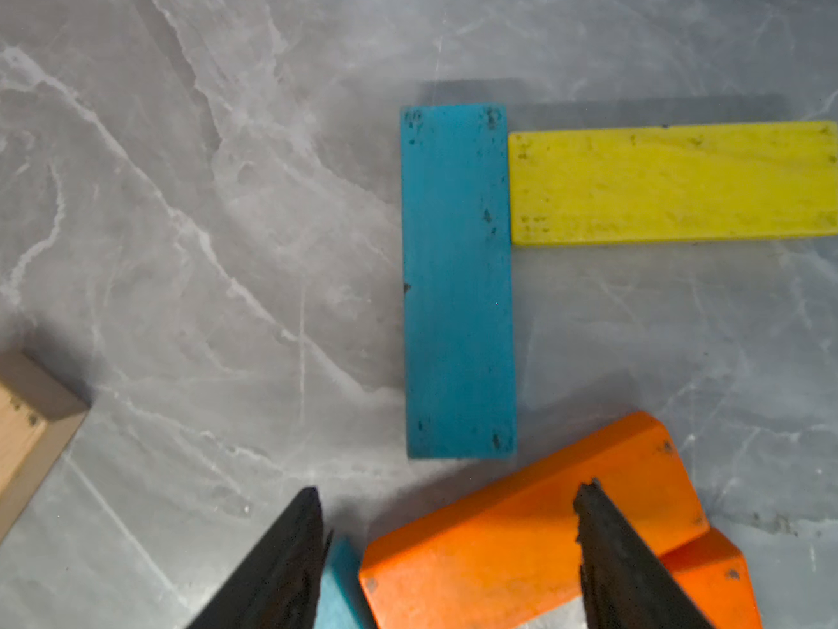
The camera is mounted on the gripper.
In the wrist-mounted camera's frame, is an up or a down shift needed to point at the orange block at x=514, y=548? Reply in plain English.
Answer:
To aim directly at the orange block at x=514, y=548, the end effector must shift, in its own camera frame, down.
Operator question: how far should I jog the arm left/right and up/down to center on the blue block at x=460, y=283? Reply in plain English.
Answer:
To aim the arm at the blue block at x=460, y=283, jog it 0.1 centimetres to the right and 3.1 centimetres up.
Does the yellow block at x=673, y=181 lie closer than 4.6 centimetres to the tips of the claw? (Y/N)
Answer:
N.
Please report the left/right offset of the orange block at x=514, y=548 from the gripper. Reply in plain English.
Answer:
Laterally, the orange block at x=514, y=548 lies away from the gripper tips by 1.6 centimetres to the right.
The orange block at x=514, y=548 is how far from the camera? Reply in plain English.
Answer:
The estimated depth of the orange block at x=514, y=548 from the camera is 11.6 centimetres.
How far should the end effector advance along its axis to be level with the blue block at x=460, y=283? Reply in plain English.
Answer:
For the fingertips to be even with the blue block at x=460, y=283, the arm must advance 4.1 centimetres.
